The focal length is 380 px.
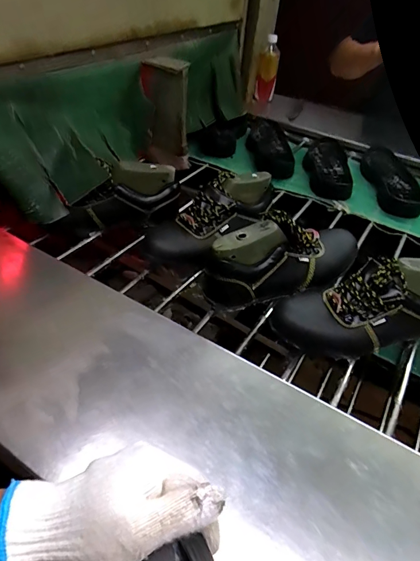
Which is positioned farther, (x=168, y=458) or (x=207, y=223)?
(x=207, y=223)

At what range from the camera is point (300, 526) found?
34.8 cm

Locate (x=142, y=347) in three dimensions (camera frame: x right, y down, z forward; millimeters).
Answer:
(-86, 86, 483)

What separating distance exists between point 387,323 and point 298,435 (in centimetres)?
20.8

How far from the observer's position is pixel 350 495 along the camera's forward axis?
14.73 inches

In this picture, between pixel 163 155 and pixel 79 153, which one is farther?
pixel 163 155

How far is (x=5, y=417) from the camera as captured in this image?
1.291 ft

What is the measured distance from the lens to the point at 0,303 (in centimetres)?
52.7

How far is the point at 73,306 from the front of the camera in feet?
1.701

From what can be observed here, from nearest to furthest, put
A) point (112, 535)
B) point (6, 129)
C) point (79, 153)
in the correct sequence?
point (112, 535) → point (6, 129) → point (79, 153)

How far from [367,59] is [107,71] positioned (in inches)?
27.85

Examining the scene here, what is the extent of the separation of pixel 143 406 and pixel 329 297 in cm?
28.9

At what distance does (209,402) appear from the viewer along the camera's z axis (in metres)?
0.432

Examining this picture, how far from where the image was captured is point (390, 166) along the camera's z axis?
0.982 meters

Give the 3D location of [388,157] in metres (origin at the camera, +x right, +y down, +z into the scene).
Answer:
(0.475, -0.327, 1.006)

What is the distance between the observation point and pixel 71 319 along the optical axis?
1.644 ft

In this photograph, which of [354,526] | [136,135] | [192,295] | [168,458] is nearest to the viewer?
[168,458]

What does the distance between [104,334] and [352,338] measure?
12.96 inches

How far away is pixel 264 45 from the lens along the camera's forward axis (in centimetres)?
112.1

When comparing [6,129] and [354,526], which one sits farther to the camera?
[6,129]

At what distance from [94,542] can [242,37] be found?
1218 millimetres

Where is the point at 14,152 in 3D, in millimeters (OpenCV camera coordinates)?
(-304, -198, 585)

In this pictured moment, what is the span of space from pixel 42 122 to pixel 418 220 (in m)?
0.783
